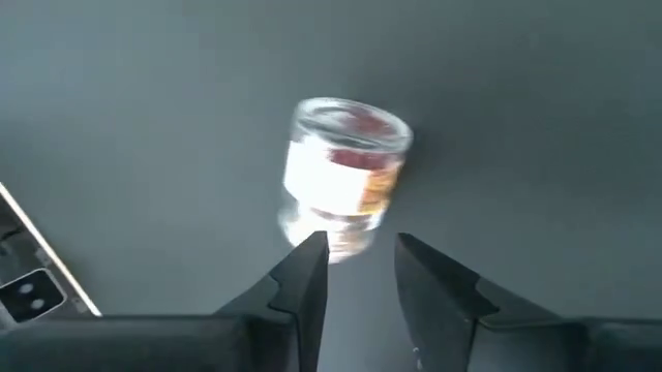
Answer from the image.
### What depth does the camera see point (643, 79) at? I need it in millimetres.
98 millimeters.

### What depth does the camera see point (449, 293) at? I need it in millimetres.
67 millimeters.

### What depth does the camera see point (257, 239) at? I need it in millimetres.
199 millimeters.

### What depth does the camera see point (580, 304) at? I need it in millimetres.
129 millimeters.

